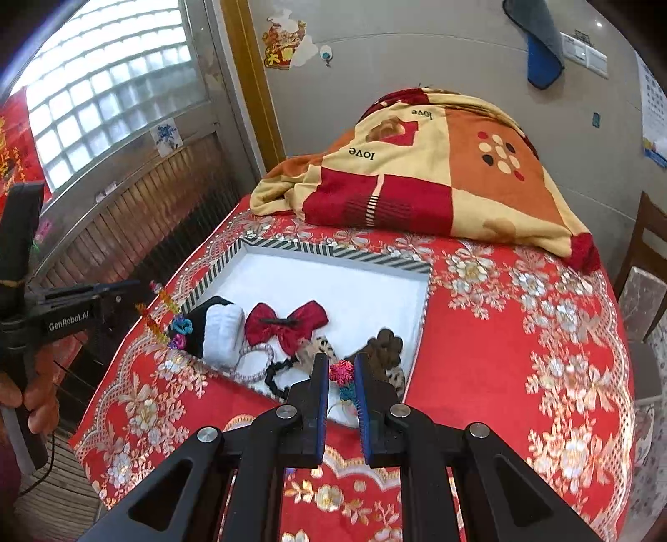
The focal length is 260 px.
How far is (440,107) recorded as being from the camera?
49.1cm

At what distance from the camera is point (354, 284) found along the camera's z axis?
36.5cm

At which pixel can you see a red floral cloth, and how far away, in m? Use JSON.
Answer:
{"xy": [521, 334], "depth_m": 0.272}

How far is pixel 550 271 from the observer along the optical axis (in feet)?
1.07

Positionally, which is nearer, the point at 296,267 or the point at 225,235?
the point at 296,267

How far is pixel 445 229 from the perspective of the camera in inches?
15.49

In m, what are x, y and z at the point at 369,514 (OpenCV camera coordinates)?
(0.032, 0.207, 0.176)

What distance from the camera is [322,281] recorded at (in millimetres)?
377

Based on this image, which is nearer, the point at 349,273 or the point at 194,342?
the point at 194,342

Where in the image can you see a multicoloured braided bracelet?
(343, 372)

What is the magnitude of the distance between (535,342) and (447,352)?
13.1cm

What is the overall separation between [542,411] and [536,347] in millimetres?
89

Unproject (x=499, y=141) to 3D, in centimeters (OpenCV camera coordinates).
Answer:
(37.5, -35.3, 42.2)

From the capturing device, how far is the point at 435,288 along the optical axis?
34.2 cm

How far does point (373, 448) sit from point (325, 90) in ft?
2.79

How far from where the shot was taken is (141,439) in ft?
0.78

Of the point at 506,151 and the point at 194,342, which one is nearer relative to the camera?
the point at 194,342

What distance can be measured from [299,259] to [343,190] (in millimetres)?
169

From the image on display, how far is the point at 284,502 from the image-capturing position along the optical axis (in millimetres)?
192
